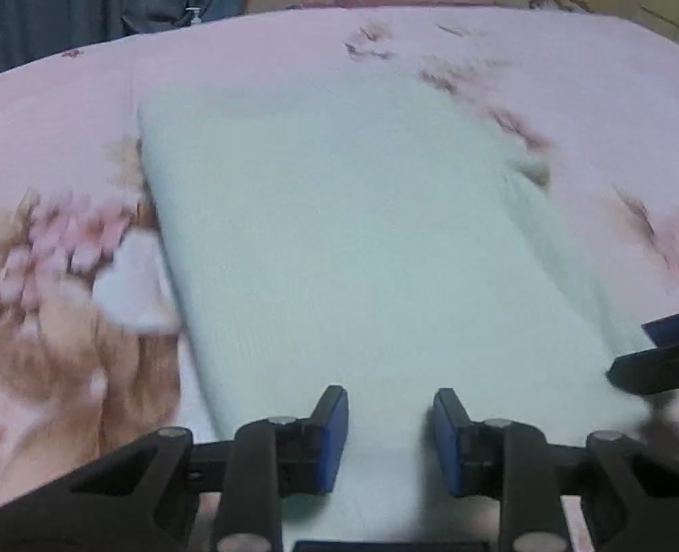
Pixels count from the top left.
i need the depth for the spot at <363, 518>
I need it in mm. 136 mm
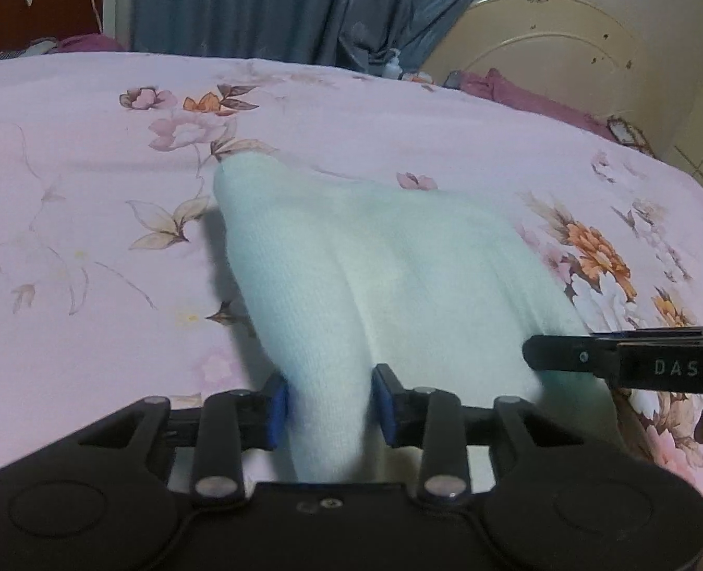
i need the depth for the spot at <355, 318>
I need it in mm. 157 mm
